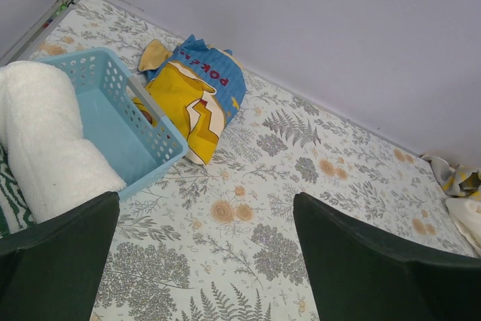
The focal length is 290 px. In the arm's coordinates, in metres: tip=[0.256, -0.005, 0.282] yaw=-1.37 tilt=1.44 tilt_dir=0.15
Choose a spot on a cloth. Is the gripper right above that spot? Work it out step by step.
Cloth: pixel (24, 96)
Where the gripper would land: (123, 282)
Offset right in the image ≈ -0.154 m
Offset up in the image ≈ 0.172 m
Image right, in the arm's axes = (cos(yaw), sin(yaw)) = (cos(-1.37), sin(-1.37)) = (0.199, -0.980)
Image up, in the arm's axes = (-sin(yaw), cos(yaw)) = (0.980, 0.199)
Move = offset right × image right + offset up × image up = -0.154 × (0.199, -0.980) + 0.172 × (0.980, 0.199) = (0.138, 0.185) m
Target = tip + move = (0.256, -0.005) + (0.138, 0.185) = (0.394, 0.180) m
Distance to move = √(0.138² + 0.185²) = 0.231 m
Lined up (within 0.02 m)? 0.231 ≥ 0.02, so no
